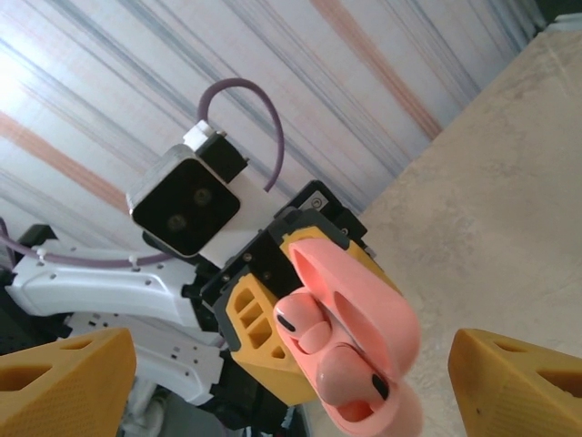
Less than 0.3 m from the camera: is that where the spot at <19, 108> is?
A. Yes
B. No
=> B.
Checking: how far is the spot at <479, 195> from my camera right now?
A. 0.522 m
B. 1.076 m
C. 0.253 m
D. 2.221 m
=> A.
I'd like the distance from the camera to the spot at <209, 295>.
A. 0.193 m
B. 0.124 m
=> A.
